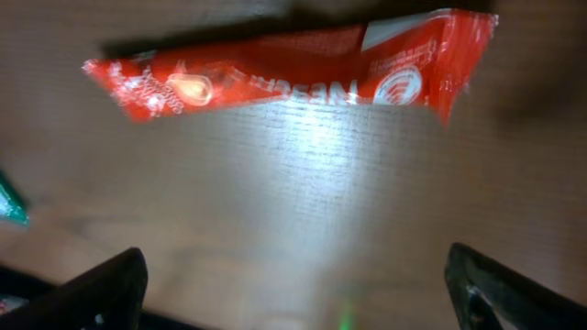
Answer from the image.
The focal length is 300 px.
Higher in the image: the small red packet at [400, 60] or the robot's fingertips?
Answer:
The small red packet at [400, 60] is higher in the image.
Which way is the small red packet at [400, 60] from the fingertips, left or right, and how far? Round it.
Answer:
The off-center distance of the small red packet from the gripper centerline is 0.03 m right.
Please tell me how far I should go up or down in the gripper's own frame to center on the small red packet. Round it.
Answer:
Aligning the fingers with the small red packet, as seen in the wrist camera, takes a vertical move of 0.06 m up.
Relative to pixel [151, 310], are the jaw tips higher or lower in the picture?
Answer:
In the picture, the jaw tips appear higher than pixel [151, 310].
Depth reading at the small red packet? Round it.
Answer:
The distance from the camera to the small red packet is 0.08 m.
